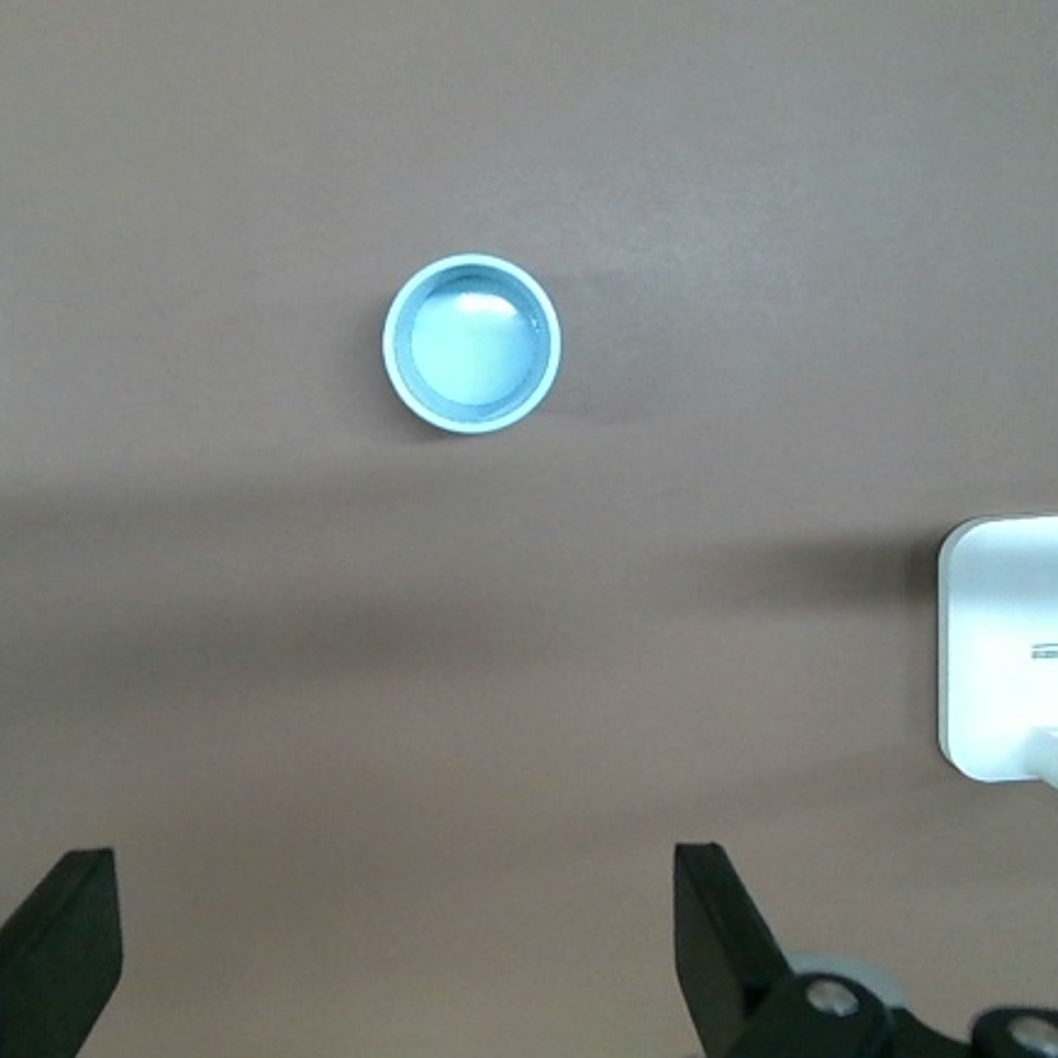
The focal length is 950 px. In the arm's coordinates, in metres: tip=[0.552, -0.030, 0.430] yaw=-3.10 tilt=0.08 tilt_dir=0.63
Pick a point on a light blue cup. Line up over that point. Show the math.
Light blue cup: pixel (471, 332)
Spot straight below the gripper: (480, 502)
Error right in the picture ≈ -0.004 m
Error up in the picture ≈ 0.104 m
Picture right, in the arm's axes = (cos(yaw), sin(yaw)) = (cos(-3.10), sin(-3.10)) = (-0.999, -0.042)
Picture up, in the arm's axes = (-sin(yaw), cos(yaw)) = (0.042, -0.999)
Move = error right · picture right + error up · picture up = -0.004 · (-0.999, -0.042) + 0.104 · (0.042, -0.999) = (0.008, -0.104) m
Target = tip + move = (0.552, -0.030) + (0.008, -0.104) = (0.560, -0.134) m
Length of the move = √(0.008² + (-0.104)²) = 0.104 m
Lined up to begin with (within 0.02 m)? 0.104 ≥ 0.02, so no
